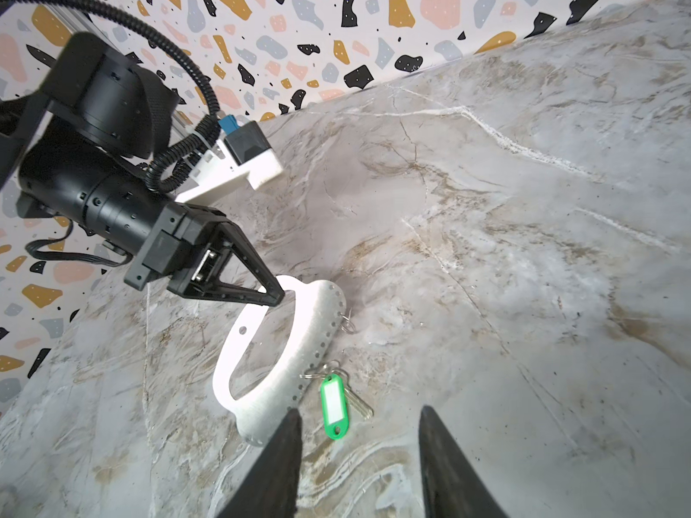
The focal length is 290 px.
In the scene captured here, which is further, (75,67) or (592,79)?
(592,79)

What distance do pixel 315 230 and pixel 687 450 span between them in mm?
350

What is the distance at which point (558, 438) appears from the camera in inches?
6.79

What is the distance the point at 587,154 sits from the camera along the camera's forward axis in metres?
0.255

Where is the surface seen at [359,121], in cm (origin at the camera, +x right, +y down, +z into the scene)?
(2.5, -20.9, 47.1)

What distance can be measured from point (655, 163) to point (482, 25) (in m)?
0.321

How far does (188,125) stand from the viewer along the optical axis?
2.664ft

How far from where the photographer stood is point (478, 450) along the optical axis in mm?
189

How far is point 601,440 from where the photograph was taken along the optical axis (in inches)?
6.41

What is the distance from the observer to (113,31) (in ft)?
2.105

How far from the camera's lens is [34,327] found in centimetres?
60.8

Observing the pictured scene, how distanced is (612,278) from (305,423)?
26.4 cm

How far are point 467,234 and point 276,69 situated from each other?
0.530 m

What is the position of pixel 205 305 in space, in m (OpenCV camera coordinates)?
(-0.193, 0.060, 0.413)

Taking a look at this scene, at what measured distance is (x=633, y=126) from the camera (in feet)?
0.813

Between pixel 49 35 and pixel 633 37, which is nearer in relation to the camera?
pixel 633 37

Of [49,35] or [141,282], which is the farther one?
[49,35]
